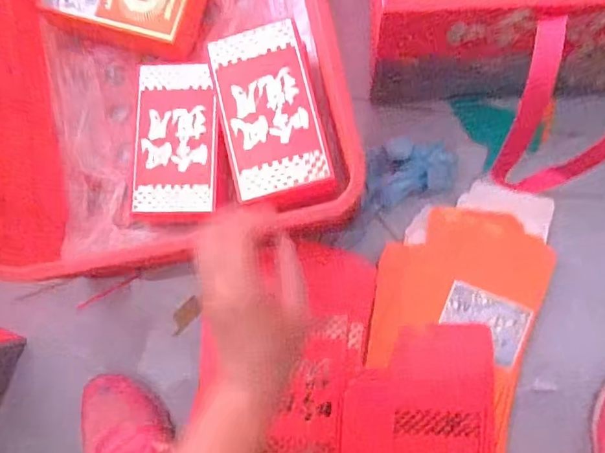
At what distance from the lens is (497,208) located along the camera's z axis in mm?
565

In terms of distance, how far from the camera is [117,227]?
0.556 m

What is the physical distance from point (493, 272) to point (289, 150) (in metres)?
0.255

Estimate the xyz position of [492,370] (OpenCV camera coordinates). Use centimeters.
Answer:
(19.3, 14.6, 51.7)

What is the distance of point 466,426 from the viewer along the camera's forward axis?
51.5 cm

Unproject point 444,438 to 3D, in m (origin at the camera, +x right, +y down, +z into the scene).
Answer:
(0.144, 0.215, 0.517)

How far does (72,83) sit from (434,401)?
539mm

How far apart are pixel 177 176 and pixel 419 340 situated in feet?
1.001

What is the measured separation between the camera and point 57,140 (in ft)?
1.949

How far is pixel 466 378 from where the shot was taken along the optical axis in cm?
52.0

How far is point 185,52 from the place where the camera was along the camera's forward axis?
0.616 meters

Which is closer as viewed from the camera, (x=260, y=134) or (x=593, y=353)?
(x=260, y=134)

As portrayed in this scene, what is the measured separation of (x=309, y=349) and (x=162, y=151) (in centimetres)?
26.1

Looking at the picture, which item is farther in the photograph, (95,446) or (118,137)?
(118,137)

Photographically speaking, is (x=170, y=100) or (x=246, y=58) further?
(x=170, y=100)

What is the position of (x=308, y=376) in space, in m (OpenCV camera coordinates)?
(0.006, 0.158, 0.535)

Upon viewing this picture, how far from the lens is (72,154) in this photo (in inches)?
23.25

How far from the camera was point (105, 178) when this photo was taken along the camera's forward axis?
23.08 inches

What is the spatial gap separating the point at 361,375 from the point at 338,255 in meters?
0.128

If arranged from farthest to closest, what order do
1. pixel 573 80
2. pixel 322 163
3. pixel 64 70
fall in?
1. pixel 64 70
2. pixel 573 80
3. pixel 322 163

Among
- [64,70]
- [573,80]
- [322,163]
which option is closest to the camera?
[322,163]

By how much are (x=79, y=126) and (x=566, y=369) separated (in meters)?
0.608

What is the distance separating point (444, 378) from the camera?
524 mm
